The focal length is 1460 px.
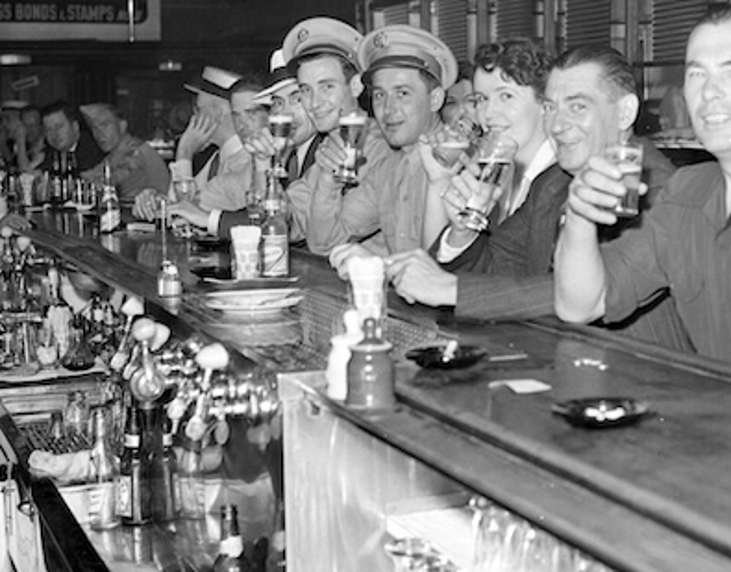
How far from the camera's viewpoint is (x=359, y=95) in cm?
586

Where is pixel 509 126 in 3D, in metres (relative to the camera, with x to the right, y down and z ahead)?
(0.41, -0.45, 4.13)

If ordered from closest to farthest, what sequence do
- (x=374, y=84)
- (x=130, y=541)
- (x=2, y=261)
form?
(x=130, y=541) < (x=374, y=84) < (x=2, y=261)

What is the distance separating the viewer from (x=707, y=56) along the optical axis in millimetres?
2905

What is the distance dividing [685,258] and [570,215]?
0.29 metres

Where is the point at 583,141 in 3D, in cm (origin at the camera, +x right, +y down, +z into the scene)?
(54, -35, 356)

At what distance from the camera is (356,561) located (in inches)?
101

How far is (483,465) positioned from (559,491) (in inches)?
7.4

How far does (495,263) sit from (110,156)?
286 inches

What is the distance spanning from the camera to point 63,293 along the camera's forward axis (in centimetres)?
614

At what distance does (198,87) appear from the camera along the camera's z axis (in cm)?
904

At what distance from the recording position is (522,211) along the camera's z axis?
3910 millimetres

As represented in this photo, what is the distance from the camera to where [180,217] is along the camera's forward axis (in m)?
6.27

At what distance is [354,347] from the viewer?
2233 mm

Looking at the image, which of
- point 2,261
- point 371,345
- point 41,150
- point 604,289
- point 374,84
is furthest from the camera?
point 41,150

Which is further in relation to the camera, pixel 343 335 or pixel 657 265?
pixel 657 265

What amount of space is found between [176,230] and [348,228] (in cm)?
116

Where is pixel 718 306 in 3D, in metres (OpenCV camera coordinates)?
(0.72, 0.04, 2.93)

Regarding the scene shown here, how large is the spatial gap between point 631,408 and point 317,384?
2.32ft

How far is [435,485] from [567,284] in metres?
0.57

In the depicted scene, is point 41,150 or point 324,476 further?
point 41,150

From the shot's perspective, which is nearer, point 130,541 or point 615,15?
point 130,541

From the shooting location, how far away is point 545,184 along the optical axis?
385 centimetres
